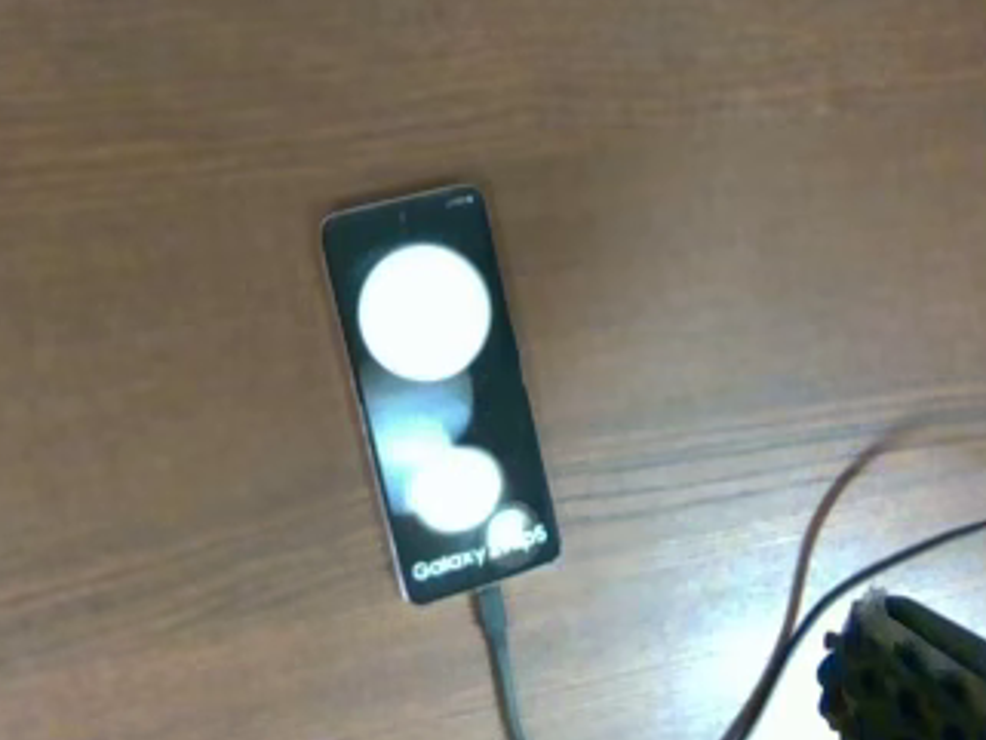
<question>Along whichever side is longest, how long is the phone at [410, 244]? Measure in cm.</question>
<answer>Approximately 16.4 cm.</answer>
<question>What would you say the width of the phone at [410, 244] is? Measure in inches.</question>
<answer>2.7 in wide.</answer>
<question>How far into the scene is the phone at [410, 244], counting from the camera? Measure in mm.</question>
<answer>Estimated at 409 mm.</answer>
